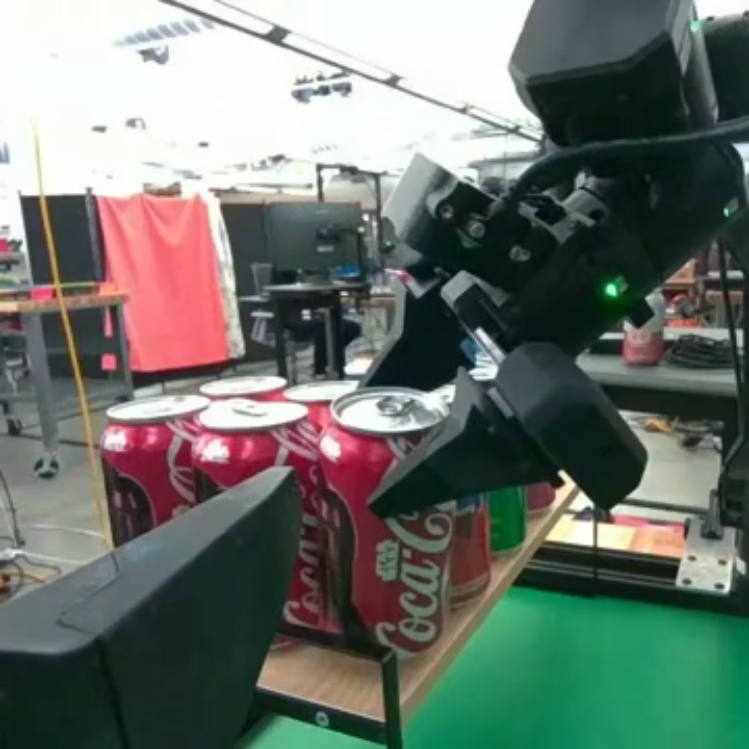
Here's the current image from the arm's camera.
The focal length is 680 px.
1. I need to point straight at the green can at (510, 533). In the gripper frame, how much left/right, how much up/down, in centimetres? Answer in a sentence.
Shift 2.0 centimeters right and 19.4 centimeters down.
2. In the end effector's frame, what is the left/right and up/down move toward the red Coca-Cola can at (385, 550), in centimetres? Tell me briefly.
4.6 centimeters left and 12.0 centimeters down, roughly.
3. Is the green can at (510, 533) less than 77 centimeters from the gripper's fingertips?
Yes.
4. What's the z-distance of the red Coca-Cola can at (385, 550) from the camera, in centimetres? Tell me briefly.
Roughly 30.3 centimeters.
